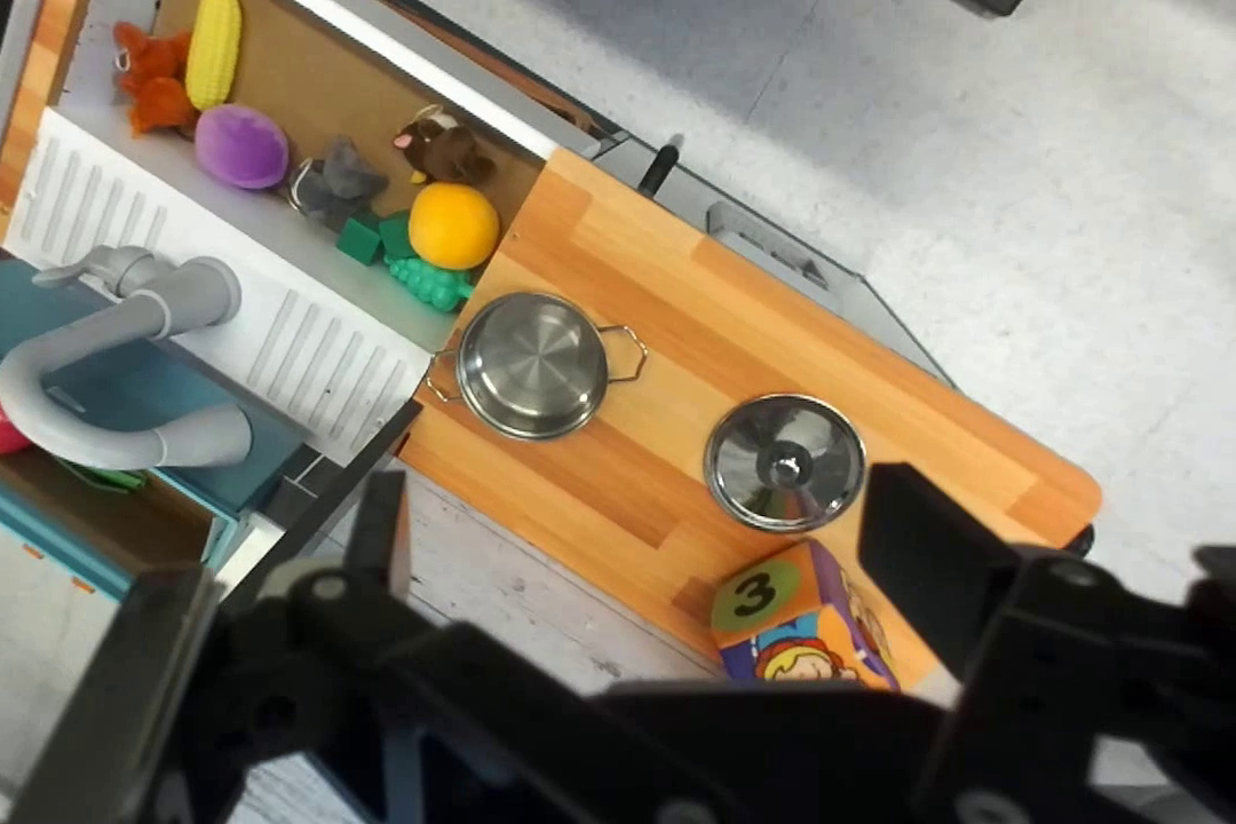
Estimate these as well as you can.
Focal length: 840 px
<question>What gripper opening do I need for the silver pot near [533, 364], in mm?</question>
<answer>Approximately 103 millimetres.</answer>
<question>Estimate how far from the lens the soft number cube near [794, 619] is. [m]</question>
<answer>That's 0.496 metres.</answer>
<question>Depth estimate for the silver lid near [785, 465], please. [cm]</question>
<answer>54.3 centimetres or so.</answer>
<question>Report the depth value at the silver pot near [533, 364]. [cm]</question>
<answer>Somewhere near 56.3 centimetres.</answer>
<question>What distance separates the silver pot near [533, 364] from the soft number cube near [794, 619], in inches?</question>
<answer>Just about 8.9 inches.</answer>
